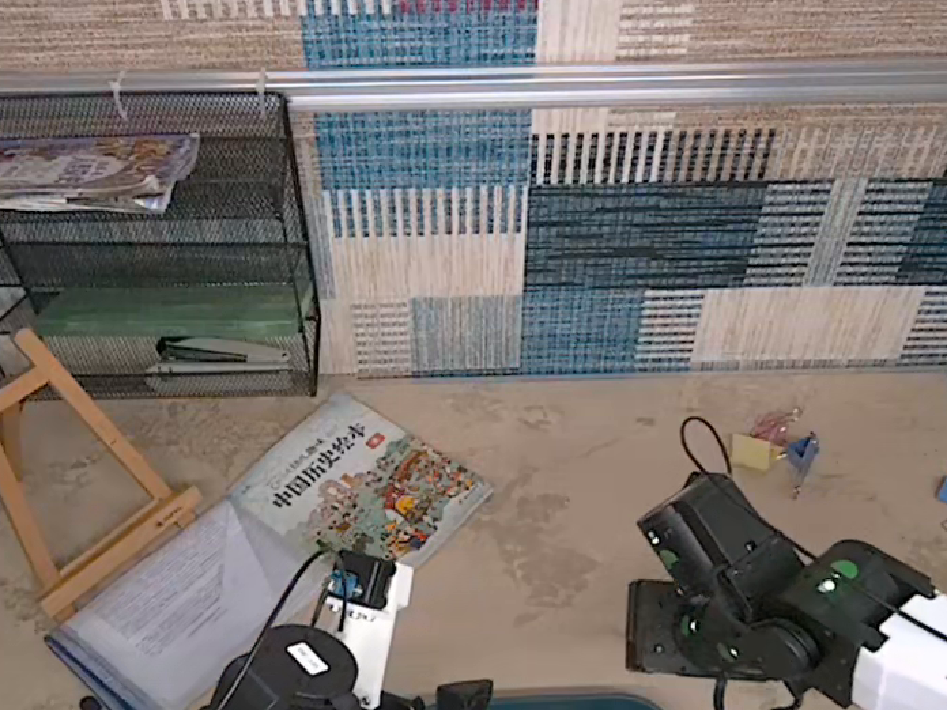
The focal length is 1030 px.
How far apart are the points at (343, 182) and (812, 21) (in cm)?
46.8
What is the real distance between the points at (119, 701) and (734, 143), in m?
0.805
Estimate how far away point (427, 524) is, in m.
1.085
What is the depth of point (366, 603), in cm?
62.0
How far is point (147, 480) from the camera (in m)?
1.048
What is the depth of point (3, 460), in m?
0.937
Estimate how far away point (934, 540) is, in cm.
108.1
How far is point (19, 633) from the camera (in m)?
1.028
